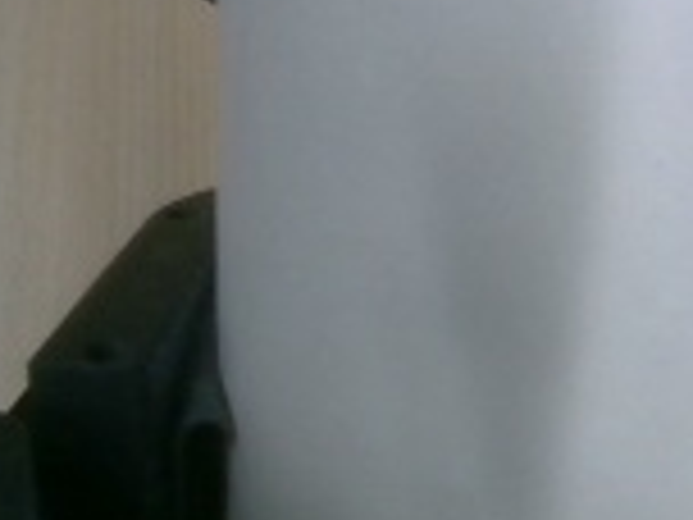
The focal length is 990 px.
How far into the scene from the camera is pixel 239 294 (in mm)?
62

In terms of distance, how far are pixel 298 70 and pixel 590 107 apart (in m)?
0.017

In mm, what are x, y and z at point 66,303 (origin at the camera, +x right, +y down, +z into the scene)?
(-52, 8, 193)

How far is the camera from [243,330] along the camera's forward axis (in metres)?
0.062

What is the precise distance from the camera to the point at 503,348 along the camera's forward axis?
0.052m

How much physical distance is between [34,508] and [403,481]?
0.062 ft

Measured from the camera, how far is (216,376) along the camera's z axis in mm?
65

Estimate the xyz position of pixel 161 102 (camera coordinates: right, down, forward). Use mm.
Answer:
(-38, -33, 208)

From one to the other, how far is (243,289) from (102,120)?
0.505ft

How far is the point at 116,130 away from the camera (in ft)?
0.675

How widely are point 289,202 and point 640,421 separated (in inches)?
0.90

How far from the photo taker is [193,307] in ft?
0.221

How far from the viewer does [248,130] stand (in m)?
0.060

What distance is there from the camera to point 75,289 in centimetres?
19.4

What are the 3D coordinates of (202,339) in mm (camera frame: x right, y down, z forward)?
(-9, 5, 67)

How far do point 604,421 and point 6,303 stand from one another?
0.529ft

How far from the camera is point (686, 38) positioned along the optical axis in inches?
1.85

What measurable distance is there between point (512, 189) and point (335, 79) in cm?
1.1
